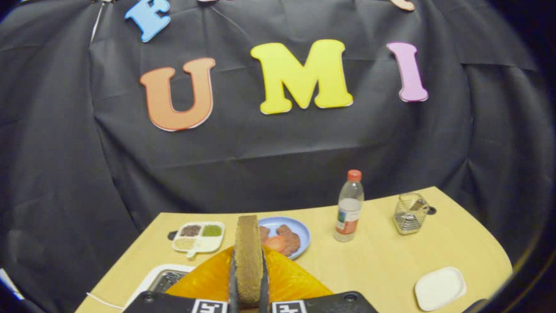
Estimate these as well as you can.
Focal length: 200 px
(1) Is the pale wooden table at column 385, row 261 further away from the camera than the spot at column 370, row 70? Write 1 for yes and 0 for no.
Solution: 0
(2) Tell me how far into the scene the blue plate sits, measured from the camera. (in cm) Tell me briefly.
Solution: 56.5 cm.
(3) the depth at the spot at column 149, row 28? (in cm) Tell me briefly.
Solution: 58.0 cm, roughly.
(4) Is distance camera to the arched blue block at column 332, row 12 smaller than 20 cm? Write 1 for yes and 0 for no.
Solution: There isn't an arched blue block in this view.
